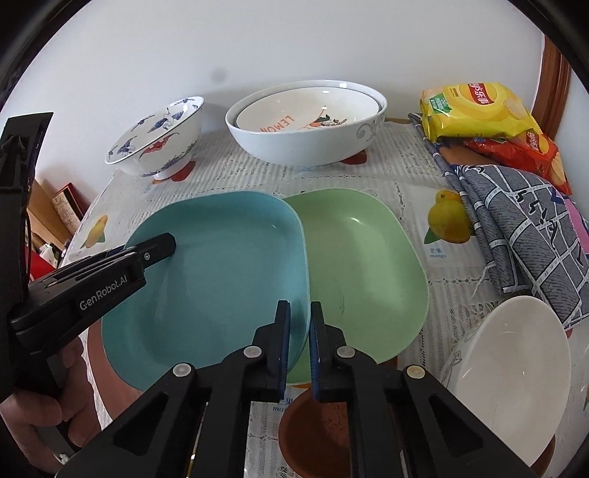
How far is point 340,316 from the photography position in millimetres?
159

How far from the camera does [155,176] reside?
0.298 meters

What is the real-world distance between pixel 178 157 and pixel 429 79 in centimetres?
42.9

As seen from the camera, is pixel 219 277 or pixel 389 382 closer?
pixel 389 382

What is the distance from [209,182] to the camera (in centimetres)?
27.0

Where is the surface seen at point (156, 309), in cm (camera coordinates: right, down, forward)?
(-10.9, 4.5, 14.4)

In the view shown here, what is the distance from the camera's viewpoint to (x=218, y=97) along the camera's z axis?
31.6 centimetres

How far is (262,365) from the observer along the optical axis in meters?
0.074

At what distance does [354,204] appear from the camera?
0.634ft

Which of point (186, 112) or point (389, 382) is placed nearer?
point (389, 382)

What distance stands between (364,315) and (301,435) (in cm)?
9.4

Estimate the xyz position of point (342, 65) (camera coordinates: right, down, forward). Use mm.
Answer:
(69, -297, 270)

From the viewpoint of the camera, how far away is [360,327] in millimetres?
151

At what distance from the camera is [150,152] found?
0.223 meters

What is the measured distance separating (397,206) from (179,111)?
15.16 inches

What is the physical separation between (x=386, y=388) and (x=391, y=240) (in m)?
0.129

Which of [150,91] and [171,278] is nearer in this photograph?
[171,278]
